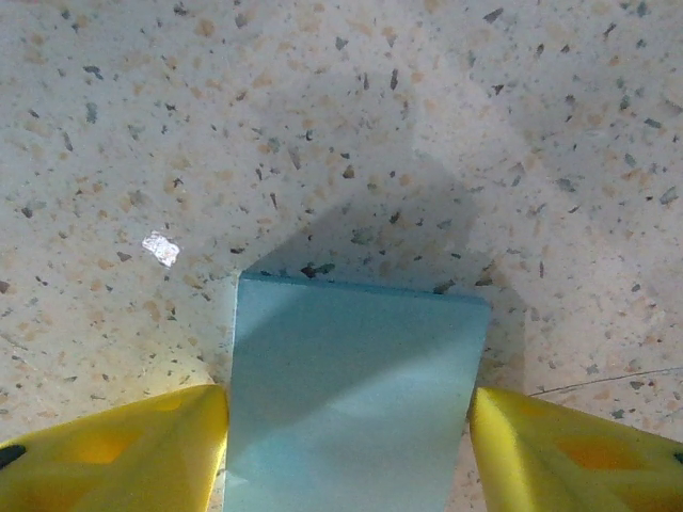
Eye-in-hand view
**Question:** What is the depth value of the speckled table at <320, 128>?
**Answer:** 78mm

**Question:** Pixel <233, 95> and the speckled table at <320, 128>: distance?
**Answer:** 17mm

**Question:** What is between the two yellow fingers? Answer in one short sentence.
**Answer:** A pale-blue rectangular object is between the two yellow fingers.

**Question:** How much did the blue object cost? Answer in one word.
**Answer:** Unknown

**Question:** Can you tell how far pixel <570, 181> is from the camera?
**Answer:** 81mm

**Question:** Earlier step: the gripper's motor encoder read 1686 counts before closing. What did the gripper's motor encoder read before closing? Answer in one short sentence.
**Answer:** The motor encoder read 1686 counts before closing.

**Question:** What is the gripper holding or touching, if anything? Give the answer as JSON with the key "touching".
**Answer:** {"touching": "pale-blue rectangular object"}

